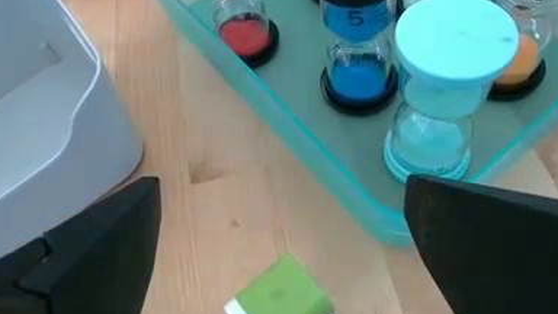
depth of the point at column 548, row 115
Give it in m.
0.200m

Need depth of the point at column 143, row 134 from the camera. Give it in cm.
30.1cm

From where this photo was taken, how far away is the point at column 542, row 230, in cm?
7.1cm

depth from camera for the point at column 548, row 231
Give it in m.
0.070m

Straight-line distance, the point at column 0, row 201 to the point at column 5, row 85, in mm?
142mm

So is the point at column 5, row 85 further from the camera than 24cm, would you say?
yes

